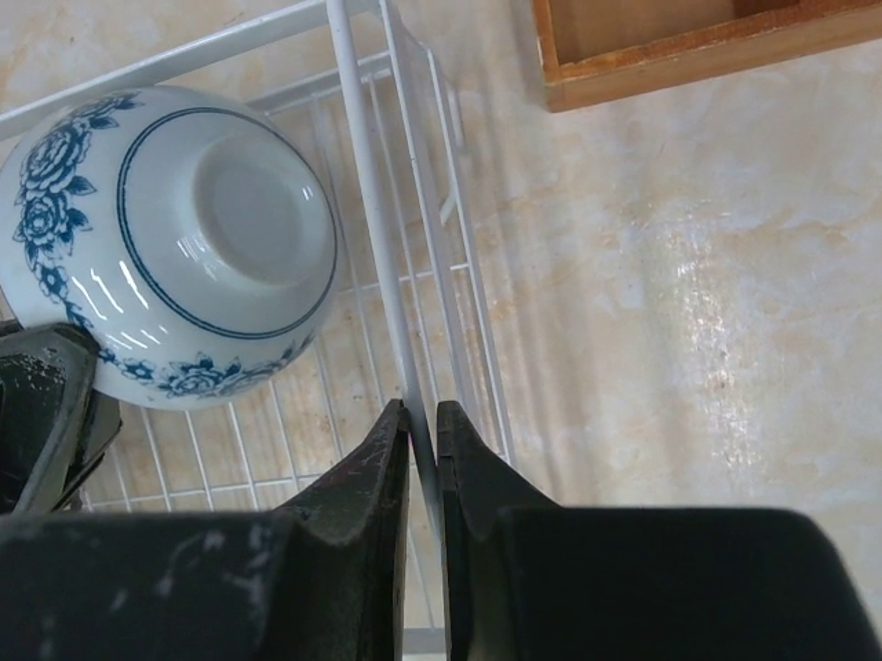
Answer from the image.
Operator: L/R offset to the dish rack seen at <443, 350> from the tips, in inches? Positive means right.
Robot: +0.2
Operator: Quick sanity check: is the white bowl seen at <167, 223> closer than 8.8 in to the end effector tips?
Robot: Yep.
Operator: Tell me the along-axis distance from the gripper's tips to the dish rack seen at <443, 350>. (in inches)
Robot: 3.7
